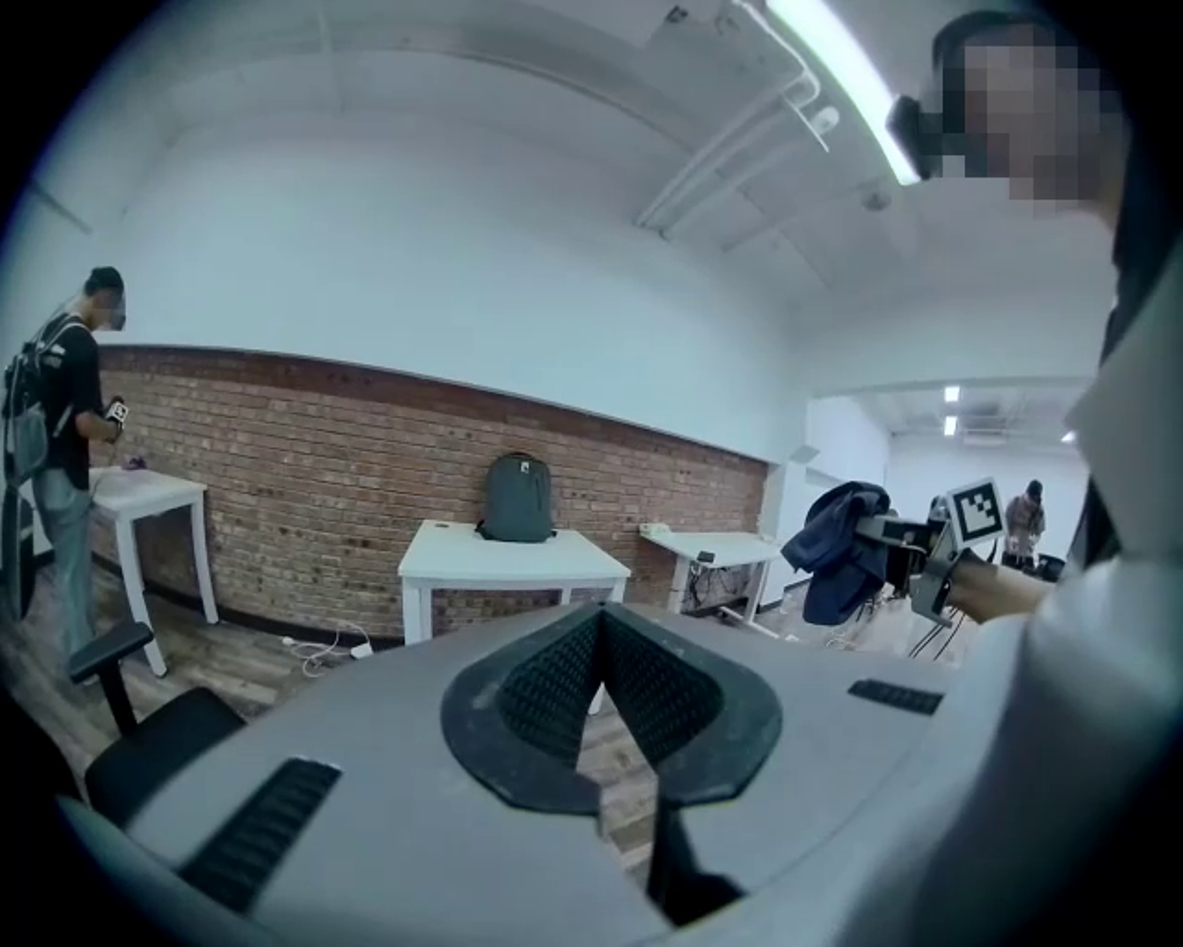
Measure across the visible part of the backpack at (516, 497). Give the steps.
Physical size ~ 27.5 cm
Edge pixels: (487, 497), (549, 497)
Apparent size = 549 - 487 = 62 px
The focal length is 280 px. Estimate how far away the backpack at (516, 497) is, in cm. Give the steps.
Distance from the camera = focal length * physical size / apparent size = 280 * 27.5 / 62 = 124.2 cm
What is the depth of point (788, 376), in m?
2.204
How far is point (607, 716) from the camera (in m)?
1.052
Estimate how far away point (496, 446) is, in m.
1.348
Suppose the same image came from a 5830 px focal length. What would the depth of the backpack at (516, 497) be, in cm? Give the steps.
Distance from the camera = focal length * physical size / apparent size = 5830 * 27.5 / 62 = 2585.9 cm
